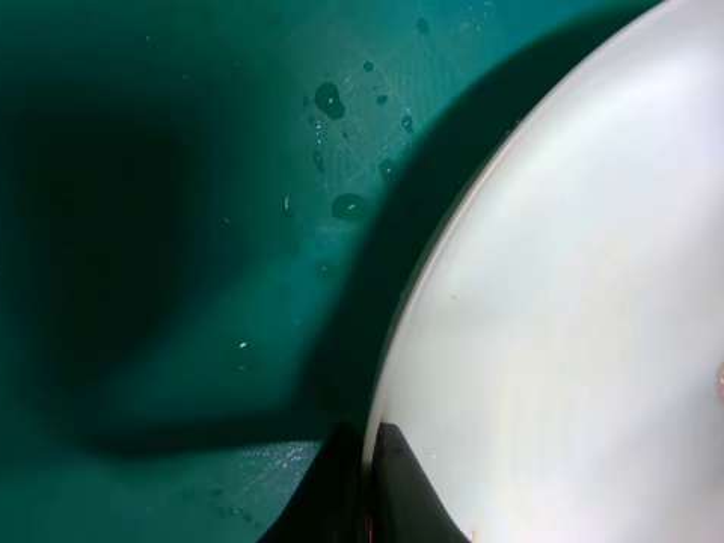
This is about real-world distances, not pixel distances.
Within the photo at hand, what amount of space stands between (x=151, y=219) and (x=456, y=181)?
0.06 m

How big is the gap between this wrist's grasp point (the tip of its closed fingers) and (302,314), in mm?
28

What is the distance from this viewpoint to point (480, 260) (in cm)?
9.8

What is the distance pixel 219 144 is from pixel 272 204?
0.01m

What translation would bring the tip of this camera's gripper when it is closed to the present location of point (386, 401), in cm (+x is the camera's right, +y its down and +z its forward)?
(0.5, -0.8, 0.4)

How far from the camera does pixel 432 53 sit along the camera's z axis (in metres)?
0.09

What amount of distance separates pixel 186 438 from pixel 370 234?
0.178 ft

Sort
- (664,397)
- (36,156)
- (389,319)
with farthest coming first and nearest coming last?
(664,397)
(389,319)
(36,156)

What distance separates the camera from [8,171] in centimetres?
8.0

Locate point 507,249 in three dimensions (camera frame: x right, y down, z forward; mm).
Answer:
(30, -4, 99)

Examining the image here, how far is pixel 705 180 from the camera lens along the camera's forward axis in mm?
109

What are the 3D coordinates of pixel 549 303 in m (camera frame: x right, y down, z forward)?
(0.041, 0.007, 0.106)

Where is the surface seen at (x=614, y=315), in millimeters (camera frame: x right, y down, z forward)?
(58, 10, 112)

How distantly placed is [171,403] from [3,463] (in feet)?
0.10

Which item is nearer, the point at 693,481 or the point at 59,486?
the point at 59,486

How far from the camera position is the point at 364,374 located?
10.3cm

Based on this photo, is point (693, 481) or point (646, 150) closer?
point (646, 150)

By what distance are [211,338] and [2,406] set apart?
0.04 m

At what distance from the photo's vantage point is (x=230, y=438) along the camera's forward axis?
9.9 cm

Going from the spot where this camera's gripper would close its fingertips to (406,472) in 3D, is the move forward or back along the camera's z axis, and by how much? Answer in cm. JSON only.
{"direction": "back", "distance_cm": 2.4}

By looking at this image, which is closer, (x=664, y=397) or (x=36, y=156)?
(x=36, y=156)

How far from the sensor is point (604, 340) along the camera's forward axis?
0.11 meters

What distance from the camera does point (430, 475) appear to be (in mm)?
107

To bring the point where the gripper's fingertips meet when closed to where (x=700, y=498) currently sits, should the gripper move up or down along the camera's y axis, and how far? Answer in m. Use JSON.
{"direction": "down", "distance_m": 0.029}

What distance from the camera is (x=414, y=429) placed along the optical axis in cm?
10.3

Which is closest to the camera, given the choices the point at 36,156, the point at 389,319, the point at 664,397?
the point at 36,156
